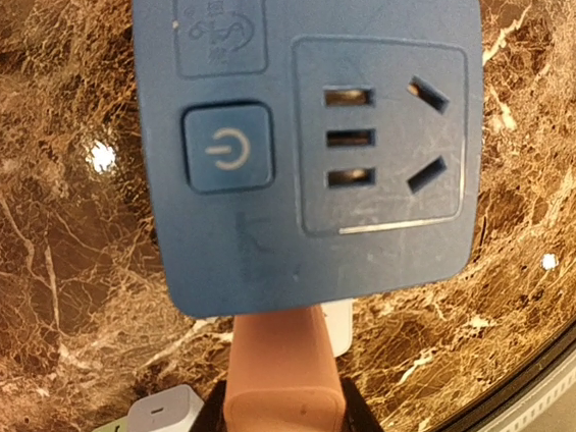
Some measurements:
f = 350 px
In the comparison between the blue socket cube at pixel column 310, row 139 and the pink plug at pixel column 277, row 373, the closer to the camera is the blue socket cube.
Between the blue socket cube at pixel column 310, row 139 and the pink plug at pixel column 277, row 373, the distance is 0.052 metres.
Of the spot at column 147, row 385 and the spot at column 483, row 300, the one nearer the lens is the spot at column 147, row 385.
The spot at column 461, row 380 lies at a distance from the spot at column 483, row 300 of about 0.069 metres.
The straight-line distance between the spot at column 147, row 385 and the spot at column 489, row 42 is 0.250 metres.
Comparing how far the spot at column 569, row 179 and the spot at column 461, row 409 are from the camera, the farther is the spot at column 461, row 409.
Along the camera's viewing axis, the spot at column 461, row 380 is 0.209 metres out.
